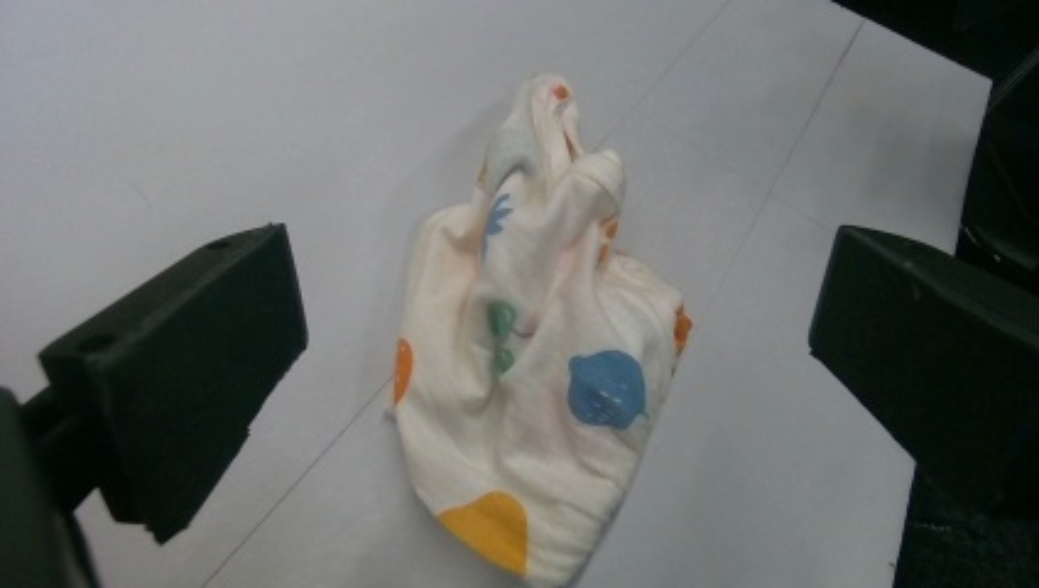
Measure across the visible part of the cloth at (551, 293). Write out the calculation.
Physical size: about 13.9 cm
Opposite edges: (452, 531), (611, 152)
Size in pixels = sqrt((611 - 452)^2 + (531 - 152)^2) = 411 px
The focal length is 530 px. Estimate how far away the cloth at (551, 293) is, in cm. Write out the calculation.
Depth = focal length * physical size / size in pixels = 530 * 13.9 / 411 = 17.9 cm
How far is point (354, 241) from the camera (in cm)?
22.9
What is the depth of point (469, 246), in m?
0.211
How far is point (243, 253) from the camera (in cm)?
7.5
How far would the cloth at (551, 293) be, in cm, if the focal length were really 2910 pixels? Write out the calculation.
Depth = focal length * physical size / size in pixels = 2910 * 13.9 / 411 = 98.4 cm
